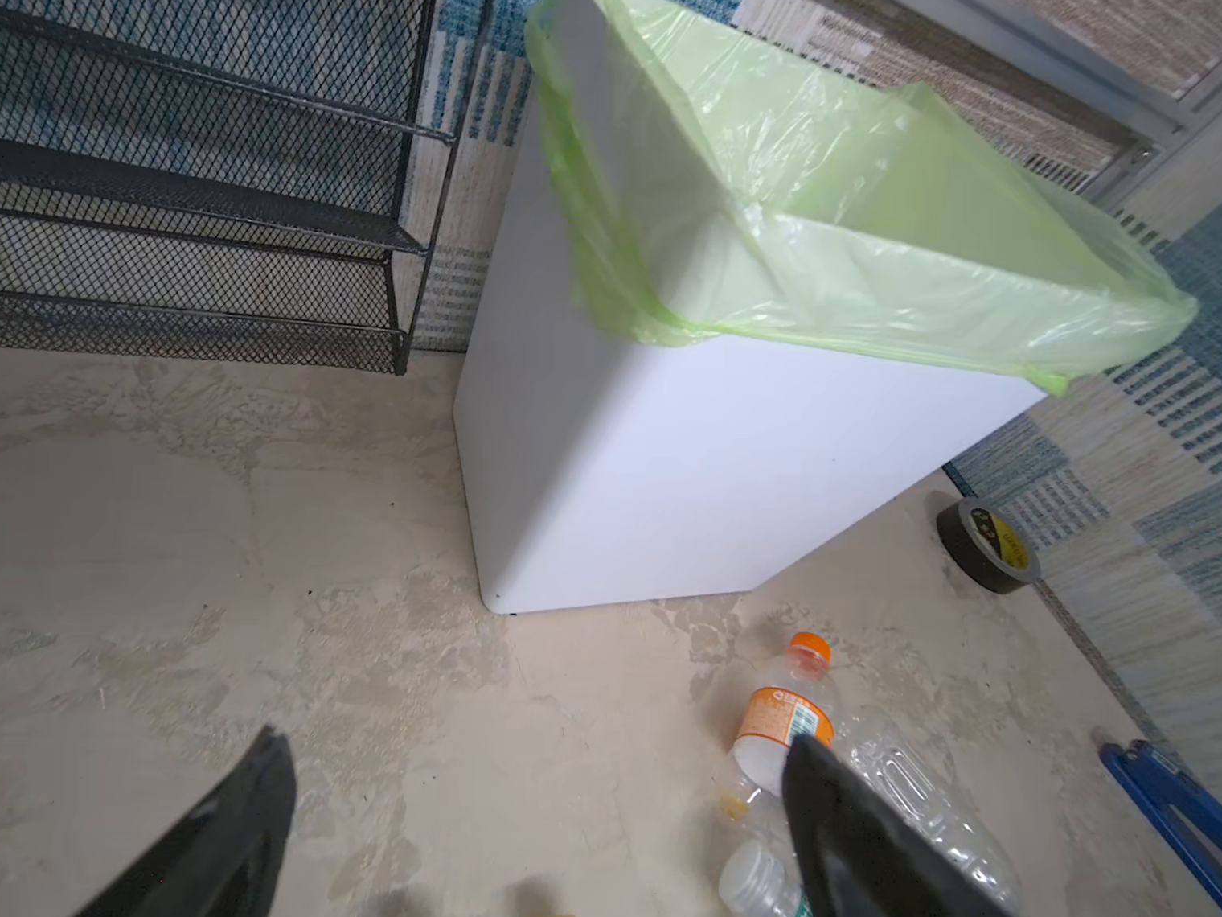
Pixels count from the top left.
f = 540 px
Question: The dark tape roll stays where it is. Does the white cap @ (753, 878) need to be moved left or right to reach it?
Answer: right

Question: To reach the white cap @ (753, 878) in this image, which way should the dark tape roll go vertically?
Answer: down

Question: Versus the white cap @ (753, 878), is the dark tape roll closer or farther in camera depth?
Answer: farther

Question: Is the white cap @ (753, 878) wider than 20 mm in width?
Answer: Yes.

